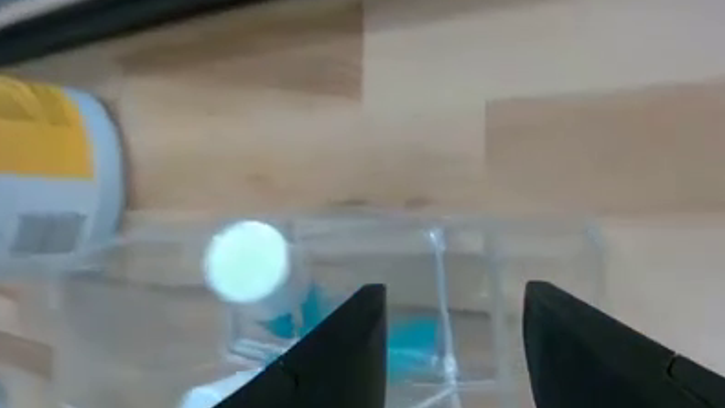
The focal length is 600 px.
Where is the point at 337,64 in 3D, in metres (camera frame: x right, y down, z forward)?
(-0.010, -0.057, 0.250)

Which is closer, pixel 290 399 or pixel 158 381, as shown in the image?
pixel 290 399

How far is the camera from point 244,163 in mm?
284

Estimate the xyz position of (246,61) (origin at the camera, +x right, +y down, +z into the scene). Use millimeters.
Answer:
(-53, -66, 283)

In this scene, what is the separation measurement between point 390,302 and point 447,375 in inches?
1.40

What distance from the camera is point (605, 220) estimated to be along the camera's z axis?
7.18 inches

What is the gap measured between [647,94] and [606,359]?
0.414 feet

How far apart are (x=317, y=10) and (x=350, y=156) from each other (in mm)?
65

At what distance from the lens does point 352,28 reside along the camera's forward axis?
245mm

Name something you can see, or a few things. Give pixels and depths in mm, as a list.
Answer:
- holder wall (443,319): 218 mm

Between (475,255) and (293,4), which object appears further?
(293,4)

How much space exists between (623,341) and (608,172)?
0.115 metres

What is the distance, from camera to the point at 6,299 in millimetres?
432

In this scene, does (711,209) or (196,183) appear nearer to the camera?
(711,209)

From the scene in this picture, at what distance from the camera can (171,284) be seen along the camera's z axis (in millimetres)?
318

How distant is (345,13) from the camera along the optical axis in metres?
0.247

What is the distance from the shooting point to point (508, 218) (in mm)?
203

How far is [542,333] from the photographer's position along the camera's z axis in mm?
97
